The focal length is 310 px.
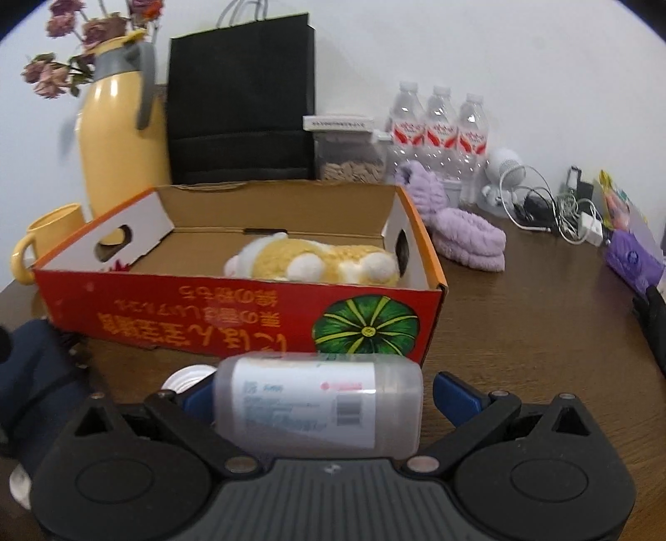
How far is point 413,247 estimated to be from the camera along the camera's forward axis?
9.00 inches

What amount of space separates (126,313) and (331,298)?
0.146 m

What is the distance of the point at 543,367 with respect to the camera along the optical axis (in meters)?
0.199

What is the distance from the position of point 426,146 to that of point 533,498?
1.808 feet

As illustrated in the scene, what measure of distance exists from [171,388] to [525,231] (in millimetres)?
555

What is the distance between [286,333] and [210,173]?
41.4 cm

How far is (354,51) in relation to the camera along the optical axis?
0.425 m

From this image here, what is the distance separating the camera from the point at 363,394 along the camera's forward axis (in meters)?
0.110

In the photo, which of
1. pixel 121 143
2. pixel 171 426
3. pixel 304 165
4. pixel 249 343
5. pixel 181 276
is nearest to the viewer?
pixel 171 426

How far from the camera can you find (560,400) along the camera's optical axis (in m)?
0.074

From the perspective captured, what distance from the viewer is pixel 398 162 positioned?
0.497m

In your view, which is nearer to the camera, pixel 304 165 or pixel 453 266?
pixel 453 266

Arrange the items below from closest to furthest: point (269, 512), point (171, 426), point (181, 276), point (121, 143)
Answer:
point (269, 512) < point (171, 426) < point (181, 276) < point (121, 143)

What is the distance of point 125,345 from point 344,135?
14.88 inches

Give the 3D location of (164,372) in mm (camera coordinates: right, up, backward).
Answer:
(-116, -49, -186)

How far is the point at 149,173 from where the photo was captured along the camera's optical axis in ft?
1.130

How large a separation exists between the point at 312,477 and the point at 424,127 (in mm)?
557

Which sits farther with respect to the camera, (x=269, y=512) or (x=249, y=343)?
(x=249, y=343)

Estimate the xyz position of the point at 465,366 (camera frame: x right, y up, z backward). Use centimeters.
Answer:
(9.4, -4.7, -20.4)

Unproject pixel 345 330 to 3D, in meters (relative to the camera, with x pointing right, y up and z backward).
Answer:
(0.006, -0.016, -0.169)

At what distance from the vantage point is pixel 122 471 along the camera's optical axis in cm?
4.4

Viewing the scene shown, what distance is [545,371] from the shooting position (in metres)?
0.196

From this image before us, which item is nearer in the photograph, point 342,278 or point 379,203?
point 342,278
